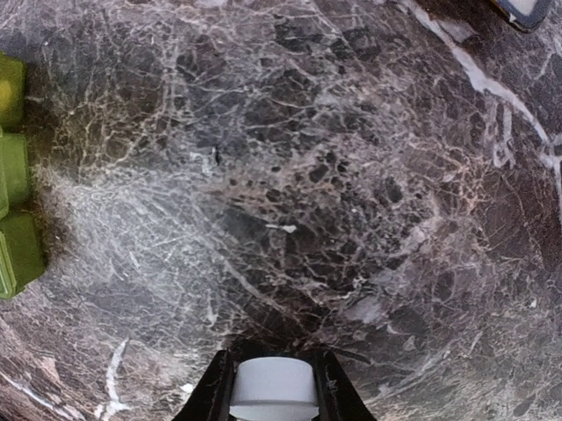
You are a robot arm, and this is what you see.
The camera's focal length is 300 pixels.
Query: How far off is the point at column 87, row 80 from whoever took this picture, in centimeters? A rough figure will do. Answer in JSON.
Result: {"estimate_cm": 8}
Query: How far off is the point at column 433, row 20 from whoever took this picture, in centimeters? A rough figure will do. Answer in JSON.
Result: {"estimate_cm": 7}
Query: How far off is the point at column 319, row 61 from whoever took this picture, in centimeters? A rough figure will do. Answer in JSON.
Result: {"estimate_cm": 8}
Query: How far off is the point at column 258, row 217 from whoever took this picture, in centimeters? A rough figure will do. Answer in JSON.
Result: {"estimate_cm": 9}
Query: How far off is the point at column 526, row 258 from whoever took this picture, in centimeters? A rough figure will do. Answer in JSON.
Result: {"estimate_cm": 8}
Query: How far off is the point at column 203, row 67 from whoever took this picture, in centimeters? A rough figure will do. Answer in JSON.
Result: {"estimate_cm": 8}
